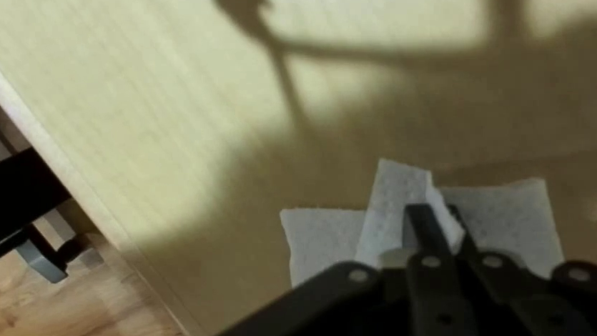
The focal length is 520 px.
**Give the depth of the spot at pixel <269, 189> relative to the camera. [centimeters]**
19.7 centimeters

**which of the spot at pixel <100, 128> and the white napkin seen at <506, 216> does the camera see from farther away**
The spot at pixel <100, 128>

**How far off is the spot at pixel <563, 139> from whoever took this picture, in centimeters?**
14.9 centimeters

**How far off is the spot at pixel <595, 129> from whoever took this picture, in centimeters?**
14.4 centimeters

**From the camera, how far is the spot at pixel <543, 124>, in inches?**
5.9 inches

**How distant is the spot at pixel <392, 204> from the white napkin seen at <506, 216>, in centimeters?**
3.7 centimeters

